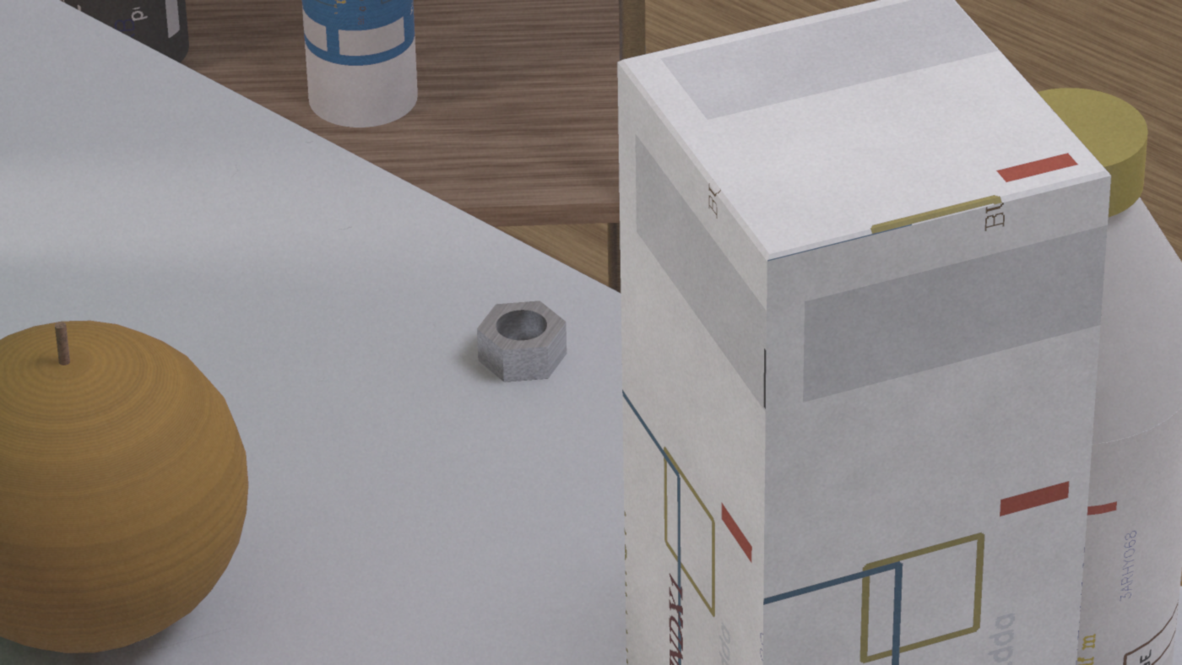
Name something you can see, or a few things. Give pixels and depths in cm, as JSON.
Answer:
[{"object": "nut", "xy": [522, 341], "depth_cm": 102.7}]

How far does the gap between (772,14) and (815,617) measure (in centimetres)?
218.2

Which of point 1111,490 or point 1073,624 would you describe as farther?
point 1111,490

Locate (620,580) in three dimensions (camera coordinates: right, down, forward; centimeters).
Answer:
(0.7, 5.8, 96.9)

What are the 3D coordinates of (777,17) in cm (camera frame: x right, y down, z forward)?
(13.1, -22.2, 293.2)

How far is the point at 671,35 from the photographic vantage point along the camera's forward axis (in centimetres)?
291.5

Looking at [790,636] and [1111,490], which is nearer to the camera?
[790,636]

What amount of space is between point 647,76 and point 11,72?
41.9cm

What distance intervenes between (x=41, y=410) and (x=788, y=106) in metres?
0.228

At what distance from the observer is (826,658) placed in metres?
0.779

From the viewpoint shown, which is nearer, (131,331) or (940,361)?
(940,361)

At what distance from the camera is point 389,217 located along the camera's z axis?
1.088 meters

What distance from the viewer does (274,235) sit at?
1.083 metres

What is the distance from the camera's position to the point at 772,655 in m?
0.774

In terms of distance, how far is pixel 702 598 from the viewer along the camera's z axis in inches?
31.45

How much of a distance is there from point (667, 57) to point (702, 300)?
0.047m

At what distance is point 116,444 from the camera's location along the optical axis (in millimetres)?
909

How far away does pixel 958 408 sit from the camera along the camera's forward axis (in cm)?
75.6
